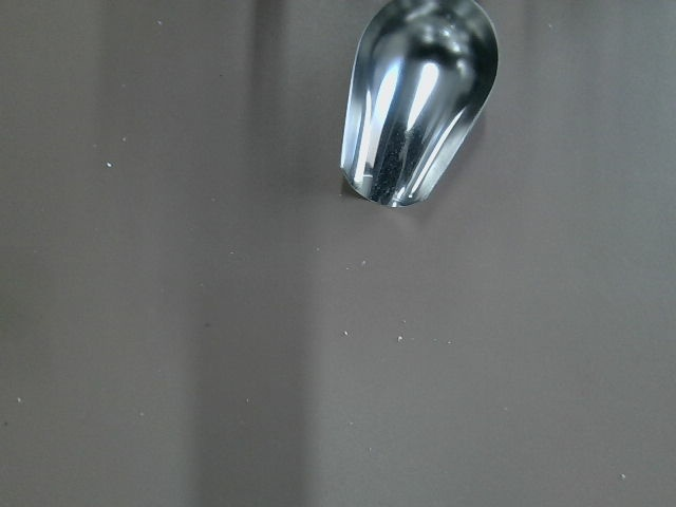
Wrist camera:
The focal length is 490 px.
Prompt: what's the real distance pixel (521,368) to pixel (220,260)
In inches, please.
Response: 9.4 in

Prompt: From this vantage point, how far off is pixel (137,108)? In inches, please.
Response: 15.1 in

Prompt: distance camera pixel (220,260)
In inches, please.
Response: 14.8 in

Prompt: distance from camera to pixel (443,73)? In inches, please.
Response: 13.5 in

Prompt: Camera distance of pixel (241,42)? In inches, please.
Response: 15.0 in

